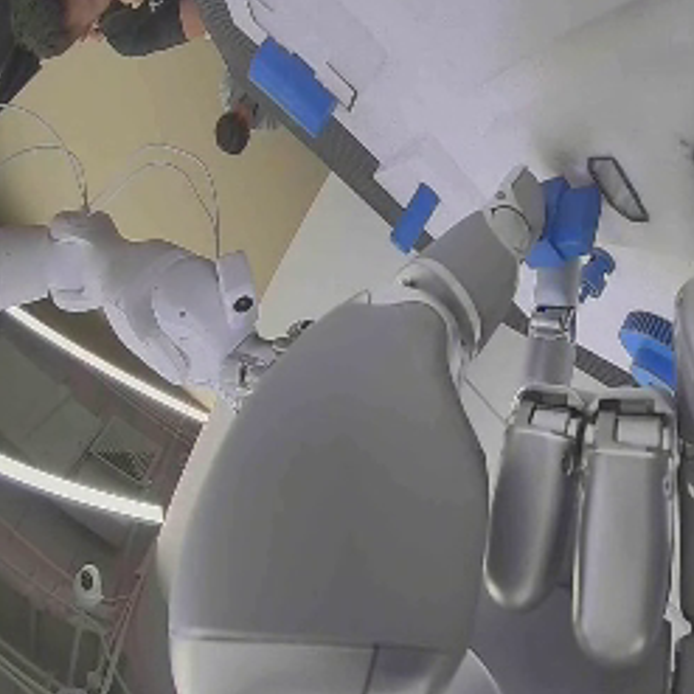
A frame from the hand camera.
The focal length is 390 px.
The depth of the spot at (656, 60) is 4.7cm.
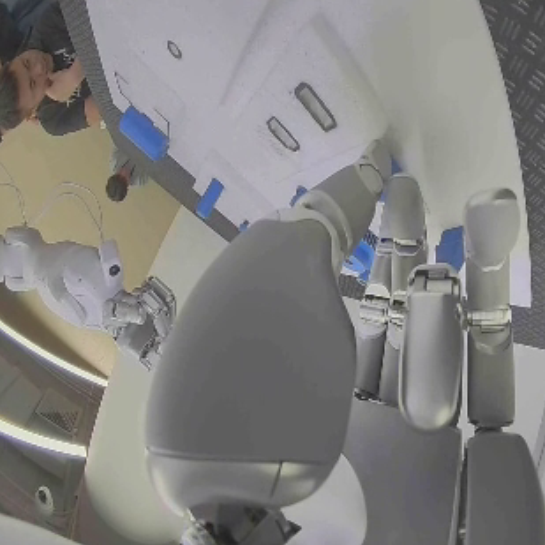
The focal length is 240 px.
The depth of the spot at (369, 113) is 8.9cm.
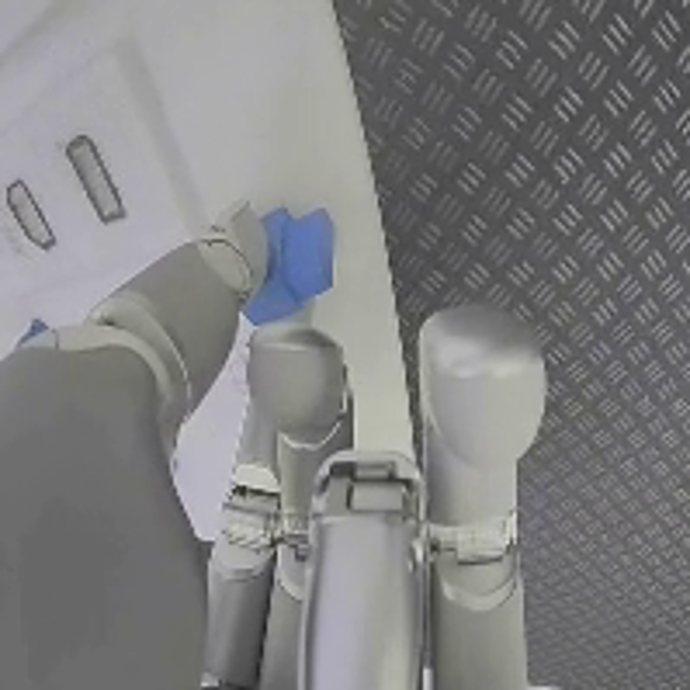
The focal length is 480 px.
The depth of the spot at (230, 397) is 18.1cm.
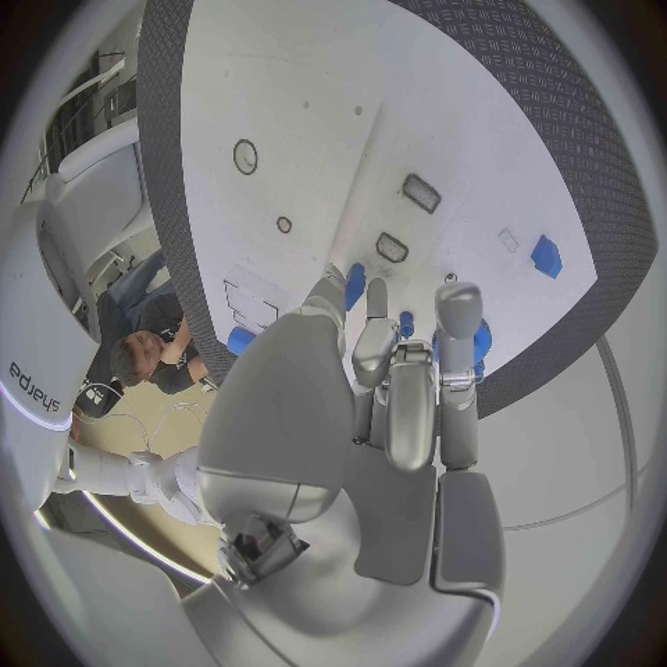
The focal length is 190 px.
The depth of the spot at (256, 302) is 18.4cm.
